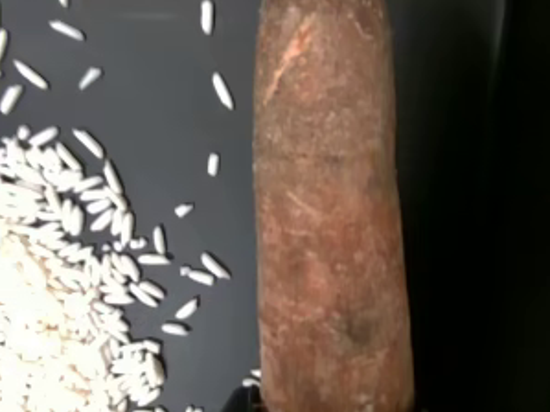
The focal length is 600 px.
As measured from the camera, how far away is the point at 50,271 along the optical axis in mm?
134

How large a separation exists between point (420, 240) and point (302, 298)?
5.4 cm

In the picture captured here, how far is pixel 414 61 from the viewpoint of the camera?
0.110m

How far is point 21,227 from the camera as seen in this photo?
0.133 m

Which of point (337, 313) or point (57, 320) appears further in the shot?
point (57, 320)

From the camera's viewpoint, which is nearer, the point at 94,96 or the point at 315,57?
the point at 315,57

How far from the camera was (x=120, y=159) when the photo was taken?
0.126 meters

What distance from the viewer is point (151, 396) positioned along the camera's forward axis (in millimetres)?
139

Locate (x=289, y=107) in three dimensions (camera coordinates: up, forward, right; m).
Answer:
(0.012, 0.071, 0.002)

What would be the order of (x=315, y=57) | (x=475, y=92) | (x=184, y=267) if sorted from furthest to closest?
(x=184, y=267), (x=475, y=92), (x=315, y=57)

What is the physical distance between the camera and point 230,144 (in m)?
0.120

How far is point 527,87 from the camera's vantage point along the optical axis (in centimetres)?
9.8

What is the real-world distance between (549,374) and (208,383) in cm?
7.8

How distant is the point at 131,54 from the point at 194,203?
3.2 centimetres

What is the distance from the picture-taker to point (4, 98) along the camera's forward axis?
0.415 feet

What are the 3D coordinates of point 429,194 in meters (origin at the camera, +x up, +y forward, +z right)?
(0.002, 0.116, 0.031)

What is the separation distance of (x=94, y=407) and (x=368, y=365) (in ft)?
0.303

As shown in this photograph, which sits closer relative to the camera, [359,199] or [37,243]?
[359,199]

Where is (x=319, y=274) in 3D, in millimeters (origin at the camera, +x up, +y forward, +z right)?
(-8, 71, 5)

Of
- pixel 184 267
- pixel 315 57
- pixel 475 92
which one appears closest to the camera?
pixel 315 57

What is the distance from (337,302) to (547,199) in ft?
0.137

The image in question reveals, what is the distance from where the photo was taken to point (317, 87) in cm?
7.0

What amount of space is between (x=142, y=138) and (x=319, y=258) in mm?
64
